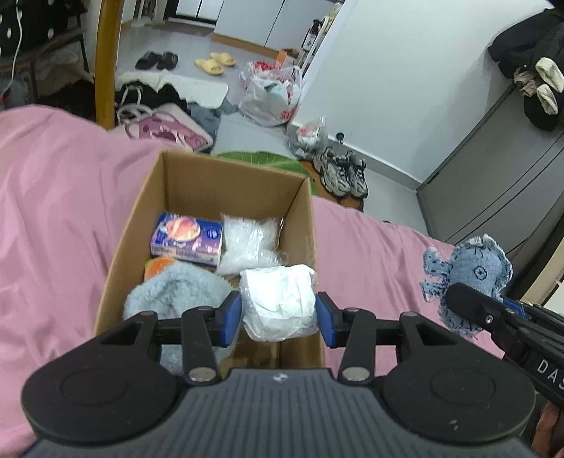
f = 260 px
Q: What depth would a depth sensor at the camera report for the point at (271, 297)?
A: Roughly 5.0in from the viewpoint.
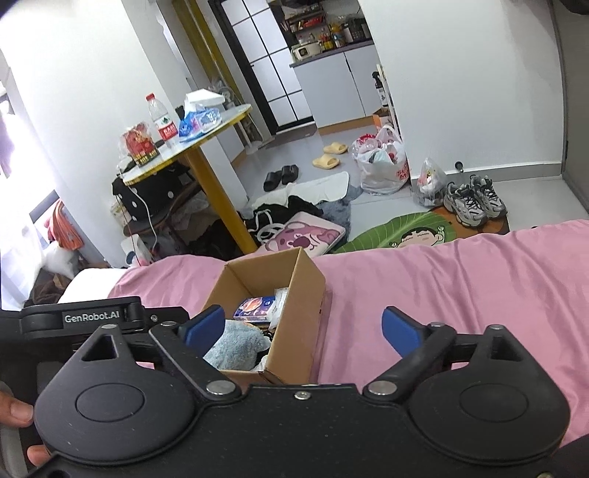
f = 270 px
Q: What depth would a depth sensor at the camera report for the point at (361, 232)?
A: Roughly 49.5in from the viewpoint.
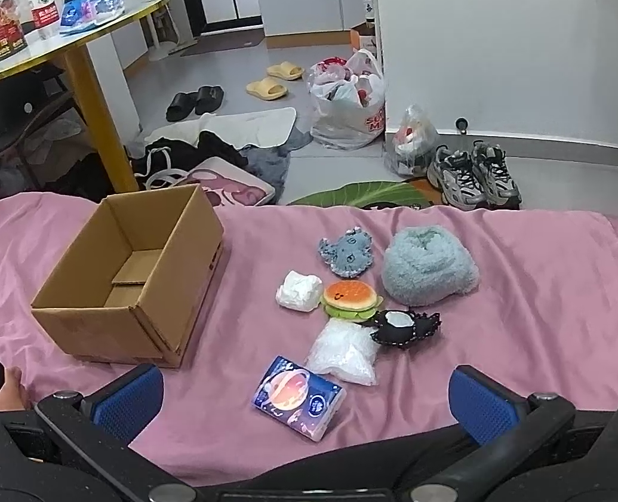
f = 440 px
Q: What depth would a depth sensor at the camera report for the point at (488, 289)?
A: Roughly 17.9in from the viewpoint.
